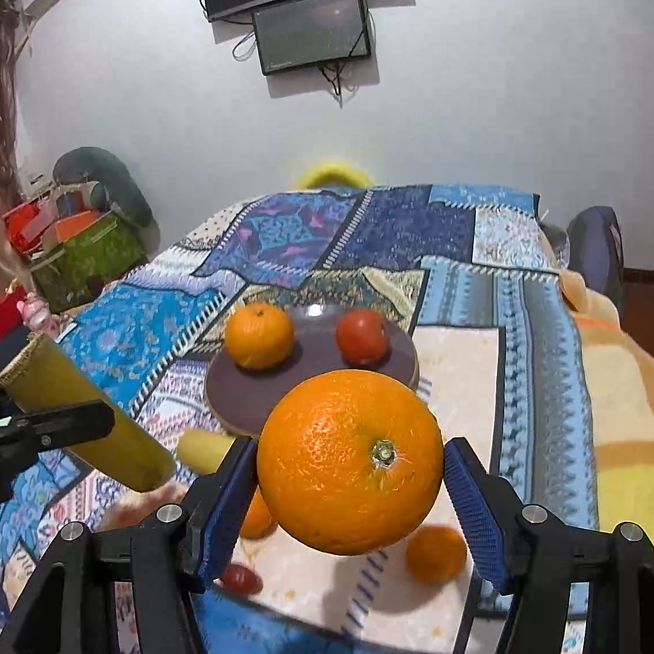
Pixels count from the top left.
Which of the two, the yellow fruit or the red date, is further from the camera?
[1] the yellow fruit
[2] the red date
Answer:
1
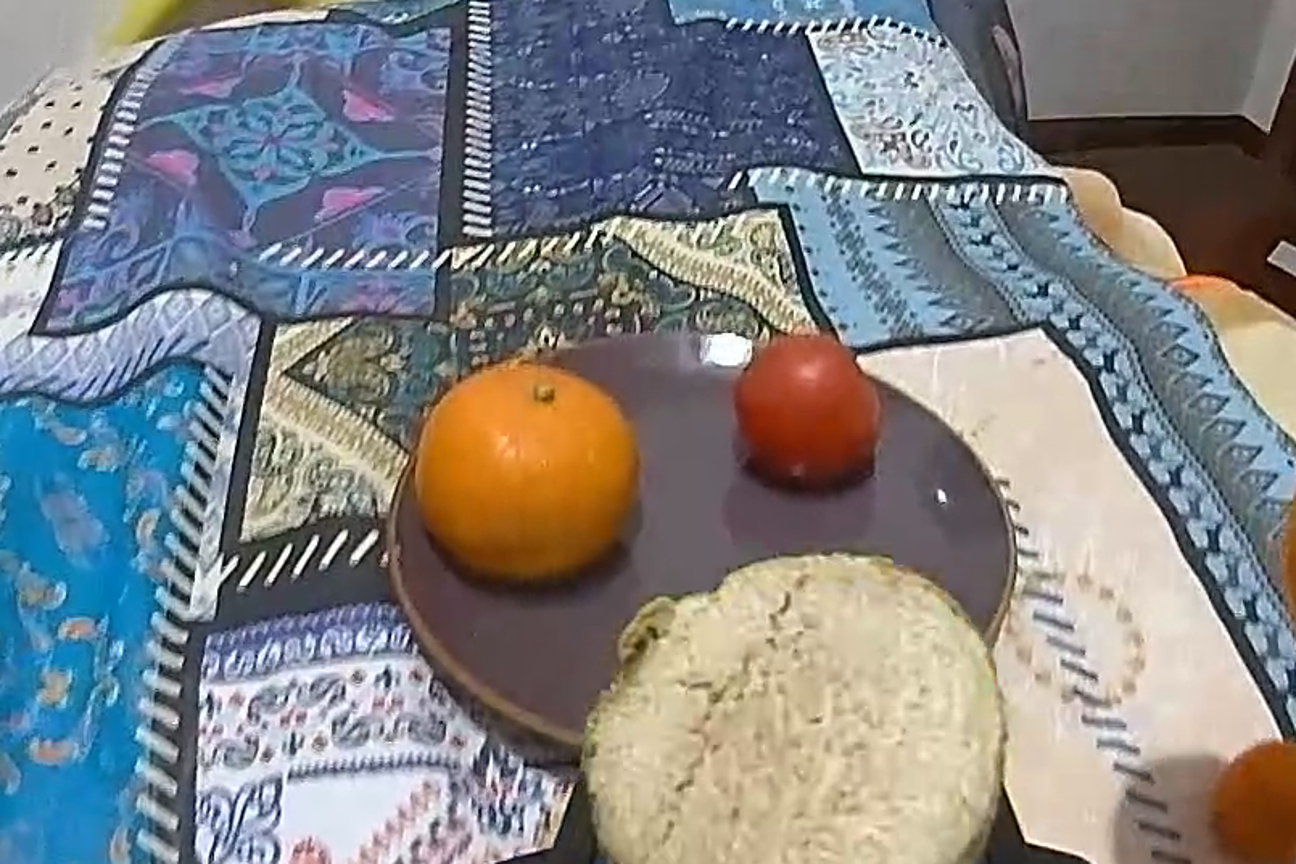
Which of the two, the mandarin or the red tomato, is further from the camera?
[1] the mandarin
[2] the red tomato
Answer:
2
